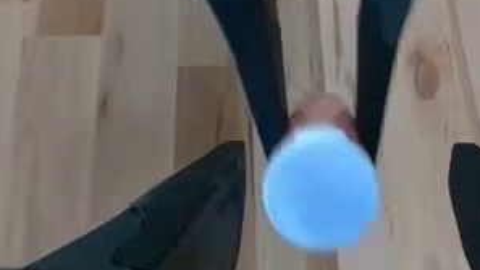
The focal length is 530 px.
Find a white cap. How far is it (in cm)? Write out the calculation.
Position in the image: (319, 177)
Endpoints: (262, 187), (377, 187)
Span in the image = 377 - 262 = 115 px
Actual span ≈ 2.5 cm
Distance from the camera = focal length * actual span / span in the image = 530 * 2.5 / 115 = 11.5 cm
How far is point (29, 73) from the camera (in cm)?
29.3
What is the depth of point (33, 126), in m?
0.28
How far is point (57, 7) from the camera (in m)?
0.31
